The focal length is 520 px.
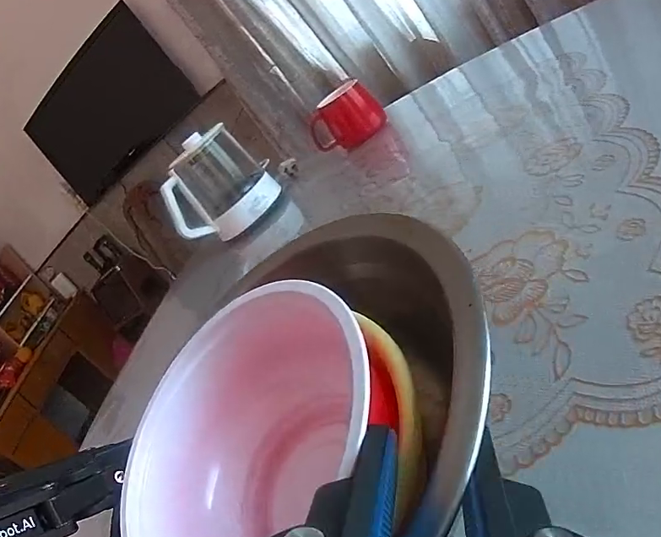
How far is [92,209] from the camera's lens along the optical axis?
8.596 ft

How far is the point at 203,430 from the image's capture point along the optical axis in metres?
0.175

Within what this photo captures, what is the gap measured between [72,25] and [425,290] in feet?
8.369

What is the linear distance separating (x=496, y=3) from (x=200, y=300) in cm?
150.9

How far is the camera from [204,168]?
31.24 inches

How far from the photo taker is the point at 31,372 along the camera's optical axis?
2553 millimetres

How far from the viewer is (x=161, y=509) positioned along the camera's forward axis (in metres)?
0.157

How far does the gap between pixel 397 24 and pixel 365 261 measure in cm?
182.0

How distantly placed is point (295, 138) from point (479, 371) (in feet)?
6.886

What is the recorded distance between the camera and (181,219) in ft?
2.631

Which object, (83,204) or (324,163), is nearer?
(324,163)

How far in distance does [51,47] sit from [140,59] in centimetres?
54.9

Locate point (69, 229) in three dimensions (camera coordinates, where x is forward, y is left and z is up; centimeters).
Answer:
(273.8, 152.6, 24.2)

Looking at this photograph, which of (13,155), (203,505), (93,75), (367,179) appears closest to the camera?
(203,505)

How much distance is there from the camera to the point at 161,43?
6.663ft

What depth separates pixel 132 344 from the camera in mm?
2848

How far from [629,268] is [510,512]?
22.8 centimetres

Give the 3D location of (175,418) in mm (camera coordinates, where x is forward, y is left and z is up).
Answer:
(173, 57, -52)

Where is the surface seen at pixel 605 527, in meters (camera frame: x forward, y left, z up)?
(0.165, -0.105, -0.103)

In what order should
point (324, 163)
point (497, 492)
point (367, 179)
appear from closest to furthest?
point (497, 492) < point (367, 179) < point (324, 163)

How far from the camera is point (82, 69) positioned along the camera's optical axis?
7.045 ft

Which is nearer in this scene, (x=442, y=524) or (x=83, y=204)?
(x=442, y=524)

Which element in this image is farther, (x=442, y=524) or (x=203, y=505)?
(x=203, y=505)
